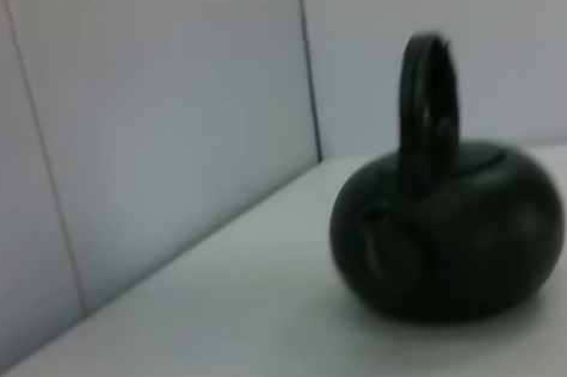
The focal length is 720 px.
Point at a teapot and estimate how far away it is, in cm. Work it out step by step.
Pixel: (447, 245)
Edge pixels: (338, 268), (500, 145)
Apparent size = √((500 − 338)² + (268 − 145)²) = 203 px
Physical size ≈ 11.5 cm
Distance = focal length × physical size ÷ apparent size = 720 × 11.5 ÷ 203 = 40.8 cm
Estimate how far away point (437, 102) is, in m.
0.420
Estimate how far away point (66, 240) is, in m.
0.523
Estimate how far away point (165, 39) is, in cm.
60.8
